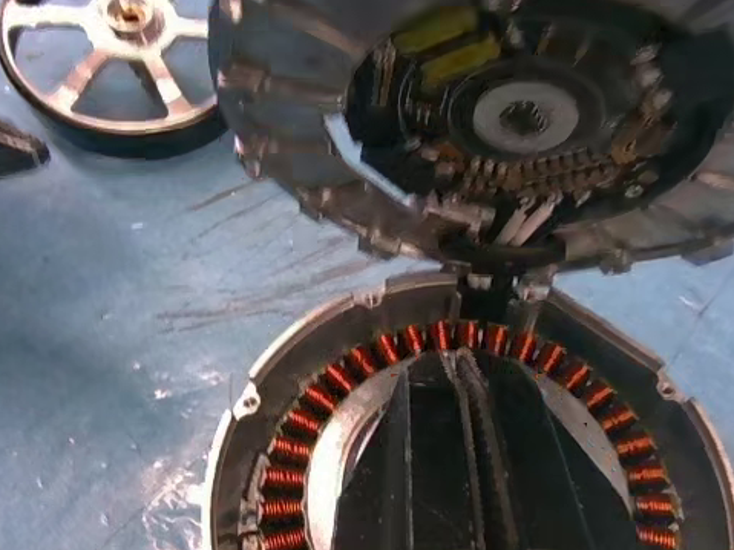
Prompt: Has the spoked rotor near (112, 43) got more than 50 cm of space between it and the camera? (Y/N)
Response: N.

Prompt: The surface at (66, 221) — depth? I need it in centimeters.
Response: 18.7 cm.

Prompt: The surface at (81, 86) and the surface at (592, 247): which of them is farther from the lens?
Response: The surface at (81, 86).

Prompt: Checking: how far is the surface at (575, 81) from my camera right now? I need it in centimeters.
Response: 7.0 cm.

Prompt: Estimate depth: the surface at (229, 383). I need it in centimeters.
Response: 15.7 cm.

